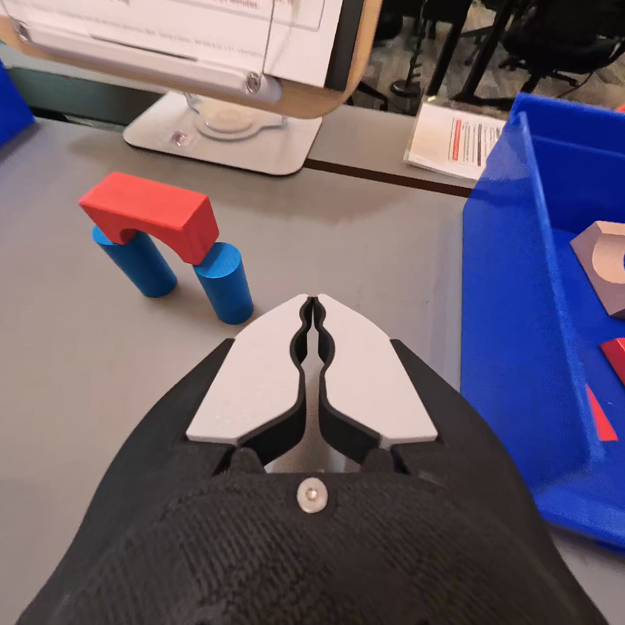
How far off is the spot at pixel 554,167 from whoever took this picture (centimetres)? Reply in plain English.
The spot at pixel 554,167 lies at roughly 24.6 cm from the camera.
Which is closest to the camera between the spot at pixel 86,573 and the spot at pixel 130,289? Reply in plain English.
Comparing the spot at pixel 86,573 with the spot at pixel 130,289, the nearer to the camera is the spot at pixel 86,573.
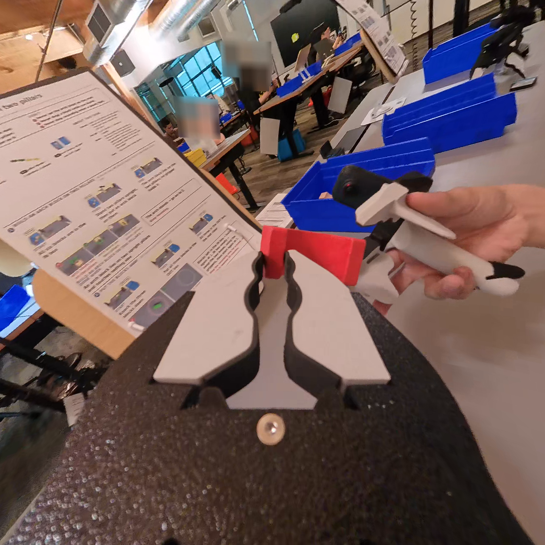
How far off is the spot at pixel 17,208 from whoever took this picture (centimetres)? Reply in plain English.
The spot at pixel 17,208 lies at roughly 31.3 cm from the camera.
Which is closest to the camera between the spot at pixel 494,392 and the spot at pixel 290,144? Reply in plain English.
Comparing the spot at pixel 494,392 with the spot at pixel 290,144, the nearer to the camera is the spot at pixel 494,392.
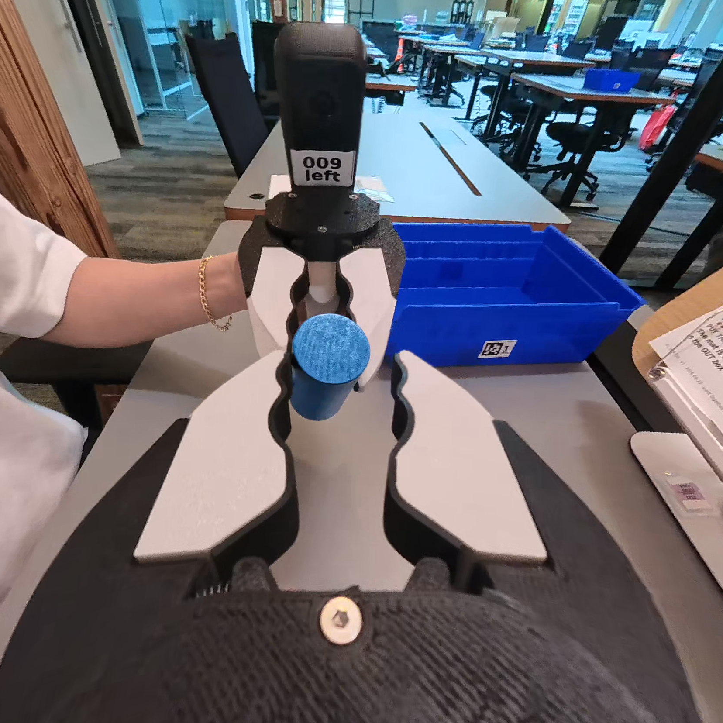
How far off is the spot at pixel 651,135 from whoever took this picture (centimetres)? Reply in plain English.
The spot at pixel 651,135 lies at roughly 471.9 cm from the camera.
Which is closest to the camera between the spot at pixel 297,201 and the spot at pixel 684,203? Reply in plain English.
Comparing the spot at pixel 297,201 with the spot at pixel 684,203, the nearer to the camera is the spot at pixel 297,201.
